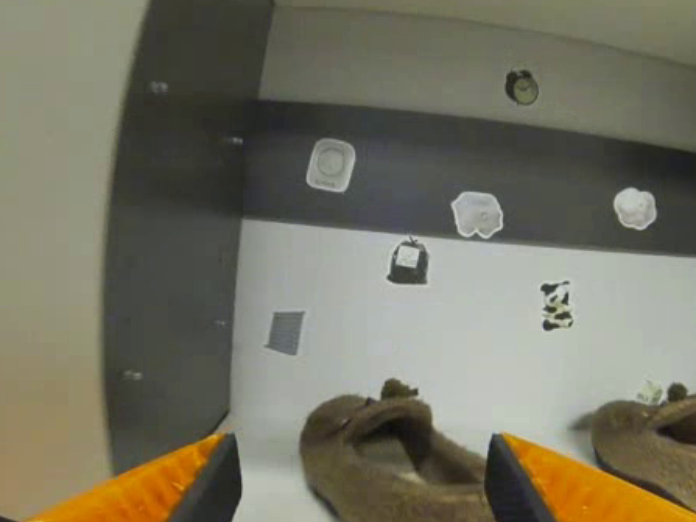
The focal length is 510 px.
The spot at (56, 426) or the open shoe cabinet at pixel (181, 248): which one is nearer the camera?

spot at (56, 426)

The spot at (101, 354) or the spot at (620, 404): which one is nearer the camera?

spot at (101, 354)

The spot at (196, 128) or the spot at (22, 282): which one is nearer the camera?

spot at (22, 282)

